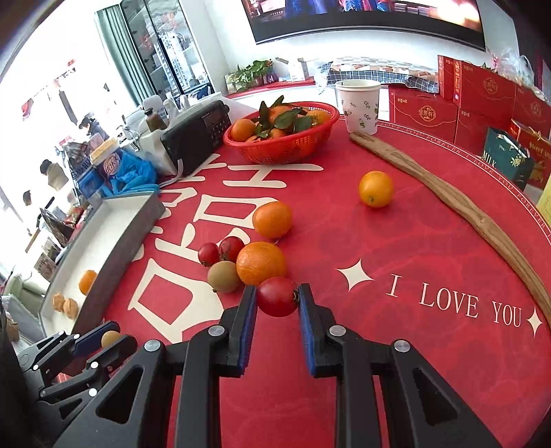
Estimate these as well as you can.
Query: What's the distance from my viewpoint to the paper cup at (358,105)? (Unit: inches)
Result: From where the picture was taken, the paper cup at (358,105) is about 9.9 inches away.
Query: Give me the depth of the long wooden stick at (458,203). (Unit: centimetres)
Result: From the viewpoint of this photo, the long wooden stick at (458,203) is 15.5 centimetres away.
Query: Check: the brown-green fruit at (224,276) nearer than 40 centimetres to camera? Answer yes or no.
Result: yes
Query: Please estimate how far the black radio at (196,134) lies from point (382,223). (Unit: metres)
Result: From the black radio at (196,134) to point (382,223) it is 0.328 metres.
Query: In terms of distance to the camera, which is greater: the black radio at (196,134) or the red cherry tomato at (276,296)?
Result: Measured from the camera, the farther of the black radio at (196,134) and the red cherry tomato at (276,296) is the black radio.
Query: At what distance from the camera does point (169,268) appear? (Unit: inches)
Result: From where the picture was taken, point (169,268) is about 8.1 inches away.
